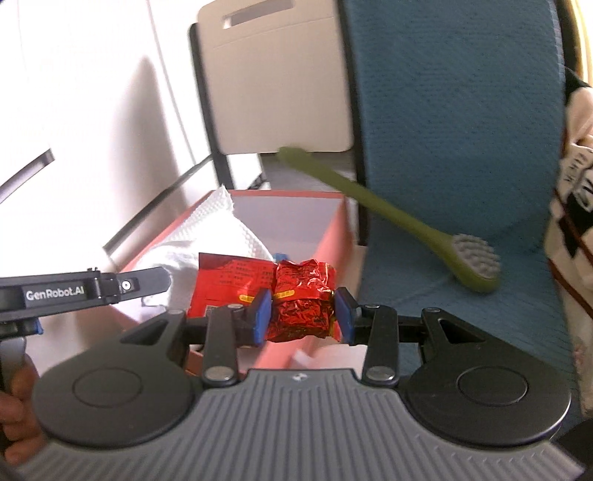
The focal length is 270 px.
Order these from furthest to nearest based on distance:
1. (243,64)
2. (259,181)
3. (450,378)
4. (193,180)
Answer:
1. (259,181)
2. (193,180)
3. (243,64)
4. (450,378)

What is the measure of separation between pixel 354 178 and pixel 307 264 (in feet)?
1.103

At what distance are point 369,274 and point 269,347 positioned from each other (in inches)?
10.47

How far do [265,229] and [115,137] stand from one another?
0.395 metres

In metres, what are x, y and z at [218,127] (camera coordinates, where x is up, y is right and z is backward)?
(0.218, -0.177, -0.541)

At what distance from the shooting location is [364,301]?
0.416 meters

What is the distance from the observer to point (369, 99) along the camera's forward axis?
1.229ft

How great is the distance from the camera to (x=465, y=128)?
0.348 metres

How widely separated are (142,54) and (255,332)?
0.694 m

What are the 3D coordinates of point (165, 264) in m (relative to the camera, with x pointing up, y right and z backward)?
(-0.027, -0.101, -0.184)

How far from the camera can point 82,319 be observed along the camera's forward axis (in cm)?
39.4

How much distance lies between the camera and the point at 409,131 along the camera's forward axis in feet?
1.253

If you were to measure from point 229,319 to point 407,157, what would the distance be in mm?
400

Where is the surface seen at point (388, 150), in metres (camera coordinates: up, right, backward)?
(0.123, 0.138, -0.407)

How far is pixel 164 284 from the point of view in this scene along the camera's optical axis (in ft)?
0.569

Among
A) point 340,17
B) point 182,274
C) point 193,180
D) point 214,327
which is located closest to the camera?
point 214,327

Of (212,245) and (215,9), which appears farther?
(215,9)

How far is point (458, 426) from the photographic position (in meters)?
0.035

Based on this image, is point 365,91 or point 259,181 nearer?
point 365,91

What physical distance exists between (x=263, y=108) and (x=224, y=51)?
151 millimetres

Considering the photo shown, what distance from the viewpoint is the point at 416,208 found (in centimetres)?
44.3

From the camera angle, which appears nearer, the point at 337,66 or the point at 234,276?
the point at 234,276

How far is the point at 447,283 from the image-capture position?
15.67 inches
